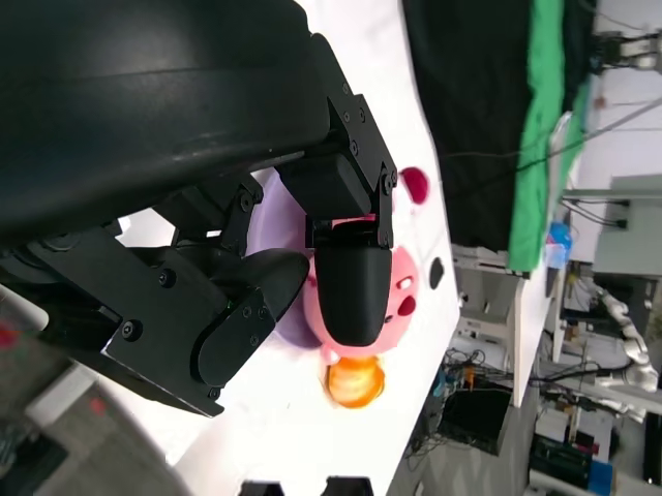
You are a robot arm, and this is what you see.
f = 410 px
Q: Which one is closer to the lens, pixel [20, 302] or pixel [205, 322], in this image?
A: pixel [205, 322]
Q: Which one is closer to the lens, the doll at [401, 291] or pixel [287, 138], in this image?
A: pixel [287, 138]
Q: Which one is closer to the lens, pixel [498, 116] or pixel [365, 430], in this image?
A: pixel [365, 430]
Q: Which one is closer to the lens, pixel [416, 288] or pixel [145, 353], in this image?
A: pixel [145, 353]
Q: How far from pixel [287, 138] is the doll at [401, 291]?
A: 29.3cm
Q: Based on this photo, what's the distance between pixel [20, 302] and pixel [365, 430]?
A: 47.5cm
